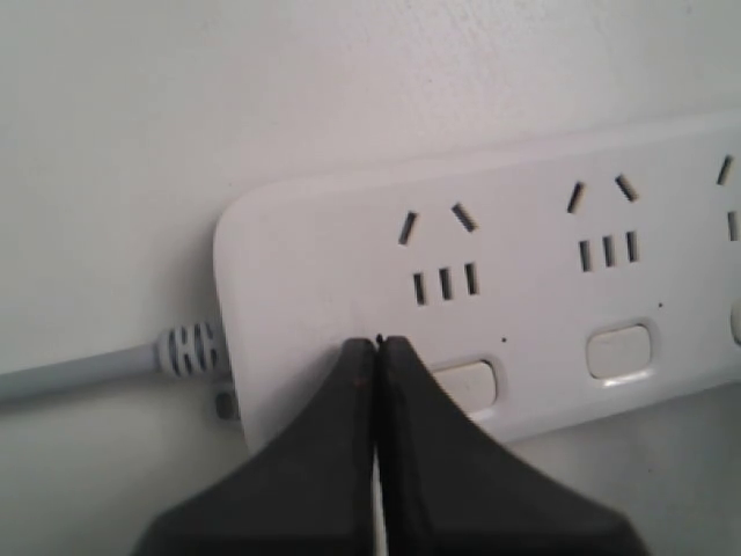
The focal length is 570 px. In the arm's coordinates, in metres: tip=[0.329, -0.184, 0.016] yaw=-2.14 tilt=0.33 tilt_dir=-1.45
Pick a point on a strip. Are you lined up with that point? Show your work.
Strip: at (349, 266)
Going straight down, the gripper lands at: (344, 355)
Offset right in the image ≈ -0.004 m
Offset up in the image ≈ 0.028 m
Image right, in the arm's axes = (cos(yaw), sin(yaw)) = (cos(-2.14), sin(-2.14)) = (-0.539, -0.842)
Image up, in the arm's axes = (-sin(yaw), cos(yaw)) = (0.842, -0.539)
Move = offset right · image right + offset up · image up = -0.004 · (-0.539, -0.842) + 0.028 · (0.842, -0.539) = (0.026, -0.012) m
New position = tip + move = (0.329, -0.184) + (0.026, -0.012) = (0.355, -0.196) m
Length of the move = √(0.026² + (-0.012)²) = 0.029 m
Lined up (within 0.02 m)? 0.029 ≥ 0.02, so no
